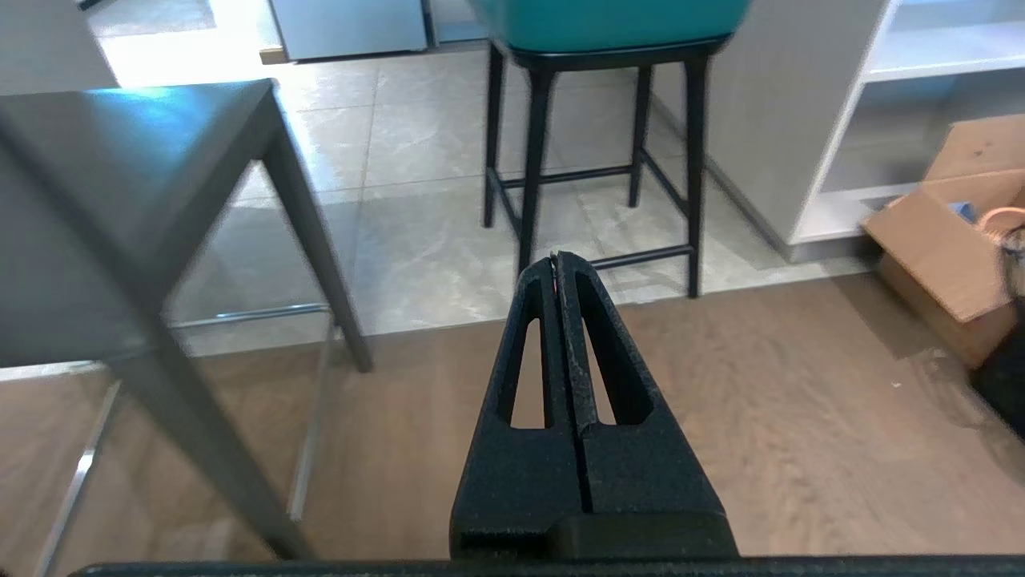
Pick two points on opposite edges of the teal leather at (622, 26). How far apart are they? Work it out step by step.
True span ≈ 38.4 cm
Edge pixels: (485, 26), (737, 26)
Span in the image = 737 − 485 = 252 px
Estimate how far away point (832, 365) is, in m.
1.02
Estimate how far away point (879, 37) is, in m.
0.85
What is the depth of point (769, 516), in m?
0.82
